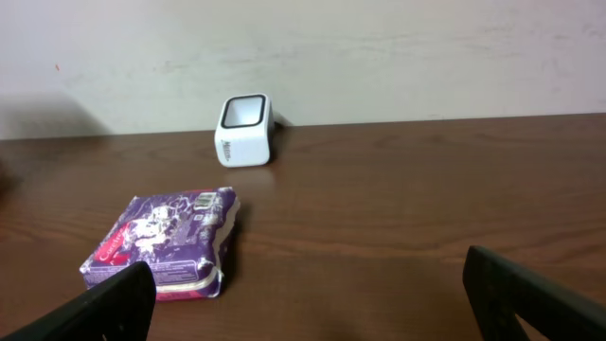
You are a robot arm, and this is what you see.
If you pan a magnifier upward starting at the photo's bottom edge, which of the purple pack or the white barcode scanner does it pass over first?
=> The purple pack
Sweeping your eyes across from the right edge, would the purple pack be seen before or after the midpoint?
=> After
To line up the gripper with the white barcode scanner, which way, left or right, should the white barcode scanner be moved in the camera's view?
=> Right
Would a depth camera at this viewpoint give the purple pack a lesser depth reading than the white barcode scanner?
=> Yes
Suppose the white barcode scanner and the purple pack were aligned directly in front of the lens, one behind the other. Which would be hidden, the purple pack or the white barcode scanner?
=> The white barcode scanner
